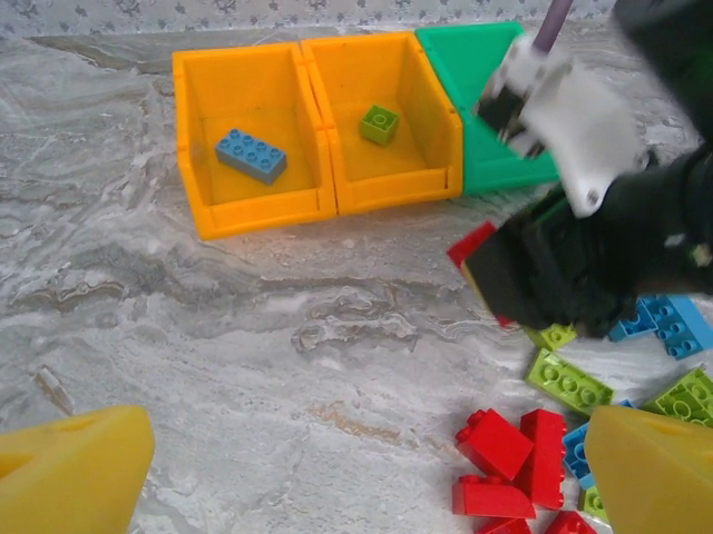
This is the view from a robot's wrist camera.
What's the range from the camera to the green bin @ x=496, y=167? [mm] 410 mm.
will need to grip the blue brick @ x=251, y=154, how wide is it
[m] 0.037 m.
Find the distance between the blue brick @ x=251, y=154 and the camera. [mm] 423 mm.
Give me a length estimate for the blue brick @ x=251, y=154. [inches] 2.7 in.
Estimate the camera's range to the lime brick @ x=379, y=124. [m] 0.455 m.
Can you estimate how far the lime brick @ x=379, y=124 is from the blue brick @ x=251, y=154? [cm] 13.5 cm.
